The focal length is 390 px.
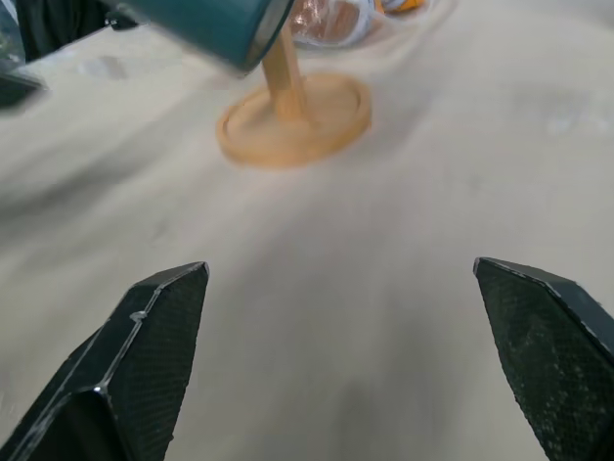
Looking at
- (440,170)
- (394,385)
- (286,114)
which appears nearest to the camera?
(394,385)

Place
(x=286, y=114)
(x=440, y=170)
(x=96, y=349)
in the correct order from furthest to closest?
(x=286, y=114) > (x=440, y=170) > (x=96, y=349)

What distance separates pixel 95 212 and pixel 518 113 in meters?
0.292

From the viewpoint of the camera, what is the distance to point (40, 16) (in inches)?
33.34

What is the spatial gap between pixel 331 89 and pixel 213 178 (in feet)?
0.391

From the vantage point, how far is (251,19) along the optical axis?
173mm

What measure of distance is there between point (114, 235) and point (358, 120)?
0.179m

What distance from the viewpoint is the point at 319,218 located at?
0.709 ft

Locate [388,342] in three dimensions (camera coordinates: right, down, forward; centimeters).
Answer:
(3.2, 4.3, 14.9)

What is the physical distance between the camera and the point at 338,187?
23.3cm

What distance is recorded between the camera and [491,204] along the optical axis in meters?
0.197

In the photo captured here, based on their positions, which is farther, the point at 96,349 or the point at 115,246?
the point at 115,246

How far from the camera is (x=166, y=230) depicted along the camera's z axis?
23.6 centimetres

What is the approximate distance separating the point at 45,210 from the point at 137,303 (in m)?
0.264

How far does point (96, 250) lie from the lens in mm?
236

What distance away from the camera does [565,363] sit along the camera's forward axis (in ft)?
0.221

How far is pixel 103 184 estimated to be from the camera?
0.955 ft

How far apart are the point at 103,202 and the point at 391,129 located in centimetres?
21.0

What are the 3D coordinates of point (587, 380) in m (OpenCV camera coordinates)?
(0.046, 0.024, 0.063)

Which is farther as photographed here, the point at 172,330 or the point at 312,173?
the point at 312,173

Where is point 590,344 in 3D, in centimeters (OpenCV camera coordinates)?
(4.6, 1.8, 6.2)

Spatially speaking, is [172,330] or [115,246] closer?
[172,330]

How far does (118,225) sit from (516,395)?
0.788ft
